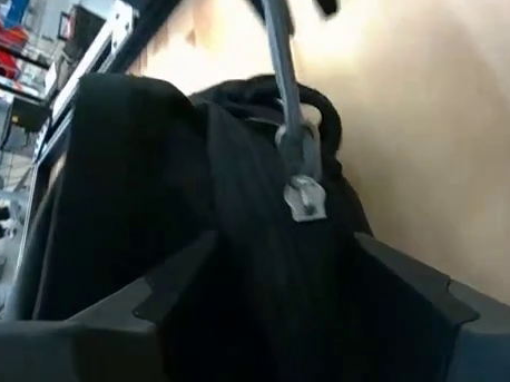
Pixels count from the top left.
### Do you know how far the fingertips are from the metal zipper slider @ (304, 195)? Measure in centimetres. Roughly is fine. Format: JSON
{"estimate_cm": 2}

